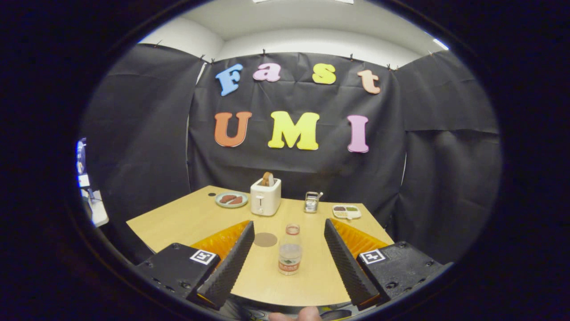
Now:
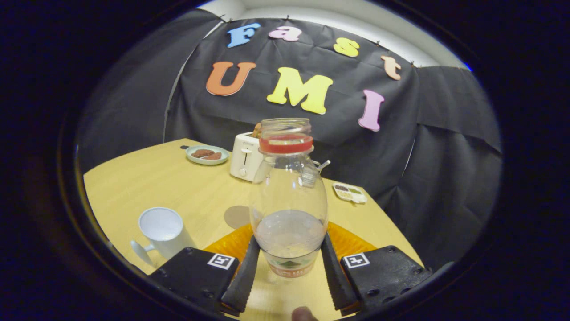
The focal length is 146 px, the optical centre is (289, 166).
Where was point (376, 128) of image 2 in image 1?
[366, 149]
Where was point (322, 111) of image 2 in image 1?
[315, 147]
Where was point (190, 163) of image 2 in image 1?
[220, 208]
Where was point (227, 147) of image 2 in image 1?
[245, 191]
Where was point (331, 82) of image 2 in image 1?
[318, 116]
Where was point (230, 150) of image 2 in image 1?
[248, 193]
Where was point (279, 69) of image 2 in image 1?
[272, 115]
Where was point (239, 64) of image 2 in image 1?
[237, 114]
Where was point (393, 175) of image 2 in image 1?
[393, 185]
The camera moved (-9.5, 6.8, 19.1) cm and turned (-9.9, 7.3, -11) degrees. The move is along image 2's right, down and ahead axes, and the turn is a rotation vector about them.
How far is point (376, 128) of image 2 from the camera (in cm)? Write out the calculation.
In image 1: (366, 149)
Lens distortion: too large to triangulate
Estimated depth ≈ 77.9 cm
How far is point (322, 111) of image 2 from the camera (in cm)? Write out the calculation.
In image 1: (315, 147)
Lens distortion: too large to triangulate
Estimated depth ≈ 77.2 cm
